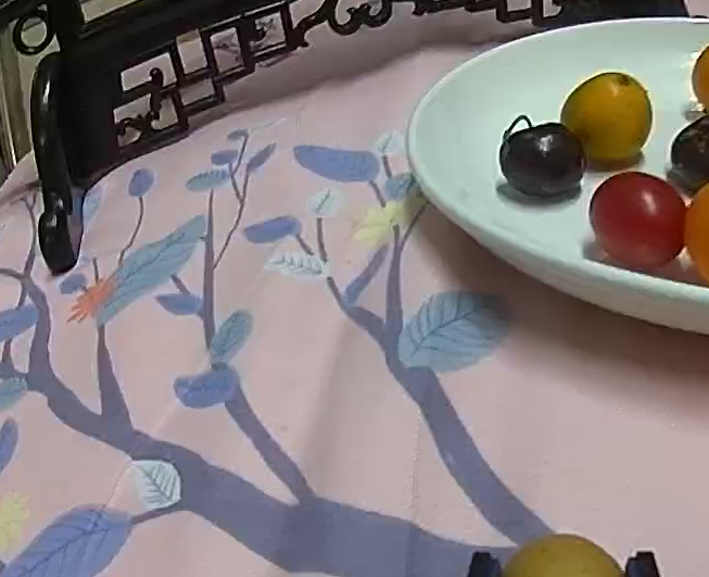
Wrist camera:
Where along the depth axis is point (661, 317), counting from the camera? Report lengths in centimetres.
15.6 centimetres

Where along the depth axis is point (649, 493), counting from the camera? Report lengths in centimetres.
14.0 centimetres

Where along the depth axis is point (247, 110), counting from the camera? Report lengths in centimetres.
37.8 centimetres

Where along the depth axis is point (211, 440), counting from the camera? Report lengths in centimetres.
19.1 centimetres

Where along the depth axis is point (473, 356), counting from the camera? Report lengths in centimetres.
18.8 centimetres

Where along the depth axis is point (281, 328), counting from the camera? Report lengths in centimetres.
22.1 centimetres

